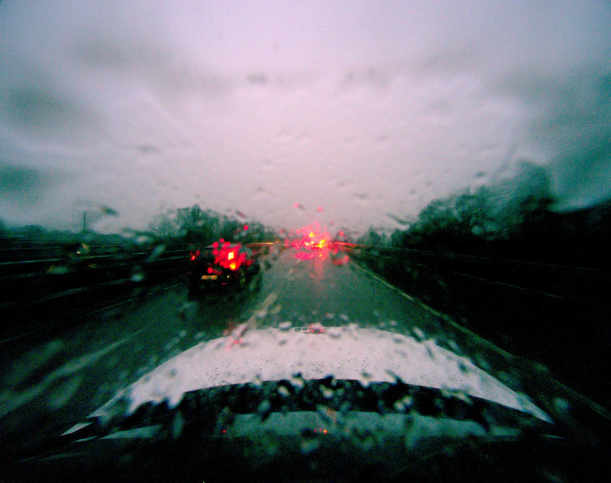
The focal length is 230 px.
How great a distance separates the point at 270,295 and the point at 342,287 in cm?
235

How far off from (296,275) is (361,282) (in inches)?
125

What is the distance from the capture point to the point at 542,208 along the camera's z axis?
7754 mm

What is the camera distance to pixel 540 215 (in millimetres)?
7620

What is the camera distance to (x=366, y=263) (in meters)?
13.9

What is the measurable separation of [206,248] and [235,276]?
1096 millimetres

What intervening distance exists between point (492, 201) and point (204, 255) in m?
12.7

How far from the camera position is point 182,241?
5627mm

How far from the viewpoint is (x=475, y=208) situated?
34.7ft

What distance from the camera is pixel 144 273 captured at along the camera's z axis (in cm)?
790

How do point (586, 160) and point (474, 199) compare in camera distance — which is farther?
point (474, 199)

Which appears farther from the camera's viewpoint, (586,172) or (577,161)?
(577,161)

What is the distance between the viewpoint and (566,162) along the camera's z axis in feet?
28.8

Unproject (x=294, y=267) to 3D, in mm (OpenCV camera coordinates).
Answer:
(-847, 1487, 12732)

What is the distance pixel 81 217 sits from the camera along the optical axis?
20.3 metres

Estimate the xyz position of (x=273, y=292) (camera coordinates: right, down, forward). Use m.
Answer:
(-1.04, 1.49, 6.59)

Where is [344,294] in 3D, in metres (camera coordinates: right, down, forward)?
(0.98, 1.53, 6.51)

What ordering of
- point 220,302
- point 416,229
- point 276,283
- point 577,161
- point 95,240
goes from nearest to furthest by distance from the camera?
point 220,302
point 276,283
point 577,161
point 416,229
point 95,240

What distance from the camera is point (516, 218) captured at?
8159 mm

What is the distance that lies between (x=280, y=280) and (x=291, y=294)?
2317 millimetres

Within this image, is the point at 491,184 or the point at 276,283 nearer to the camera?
the point at 276,283

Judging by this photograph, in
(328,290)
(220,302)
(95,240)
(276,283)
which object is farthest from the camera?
(95,240)

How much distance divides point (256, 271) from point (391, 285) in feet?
16.0
